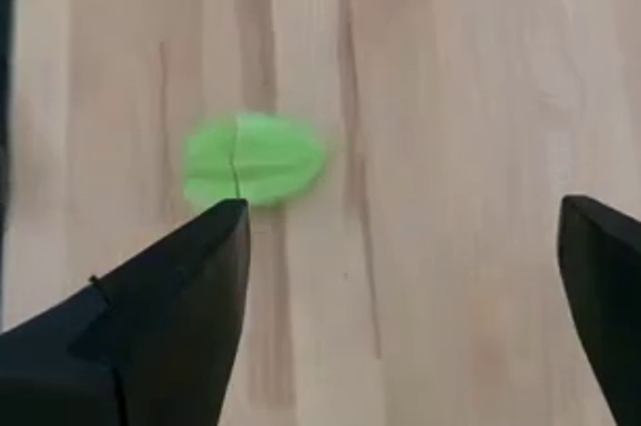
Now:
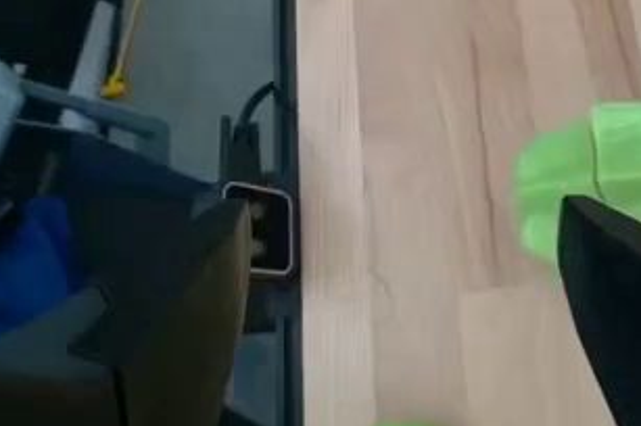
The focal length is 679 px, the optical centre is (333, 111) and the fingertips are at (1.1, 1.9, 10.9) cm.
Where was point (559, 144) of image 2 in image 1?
[215, 134]
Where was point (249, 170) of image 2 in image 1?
out of view
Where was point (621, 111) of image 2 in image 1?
[255, 118]
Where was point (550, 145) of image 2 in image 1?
[209, 133]
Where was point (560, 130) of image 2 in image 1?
[218, 124]
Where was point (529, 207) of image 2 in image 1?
[190, 173]
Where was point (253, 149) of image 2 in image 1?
out of view
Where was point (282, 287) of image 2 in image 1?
out of view
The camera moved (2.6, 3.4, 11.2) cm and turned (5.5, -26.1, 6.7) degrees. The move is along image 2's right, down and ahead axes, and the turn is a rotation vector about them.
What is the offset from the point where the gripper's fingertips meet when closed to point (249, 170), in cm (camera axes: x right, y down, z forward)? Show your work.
Match in image 1: out of view, so can't triangulate
Depth ≈ 35.2 cm
Right of the camera = (x - centre x) × depth / focal length = (249 - 333) × 35.2 / 679 = -4.4 cm
Down from the camera = (y - centre y) × depth / focal length = (170 - 111) × 35.2 / 679 = 3.1 cm
From the fingertips = (right, down, depth) - fingertips = (-4.4, 3.1, 35.2) - (1.1, 1.9, 10.9) = (-5.5, 1.2, 24.3) cm
Between the fingers? no
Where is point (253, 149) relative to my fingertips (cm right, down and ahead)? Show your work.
Match in image 1: out of view, so can't triangulate
Depth ≈ 36.5 cm
Right of the camera = (x - centre x) × depth / focal length = (253 - 333) × 36.5 / 679 = -4.3 cm
Down from the camera = (y - centre y) × depth / focal length = (149 - 111) × 36.5 / 679 = 2.0 cm
From the fingertips = (right, down, depth) - fingertips = (-4.3, 2.0, 36.5) - (1.1, 1.9, 10.9) = (-5.4, 0.1, 25.6) cm
Between the fingers? no
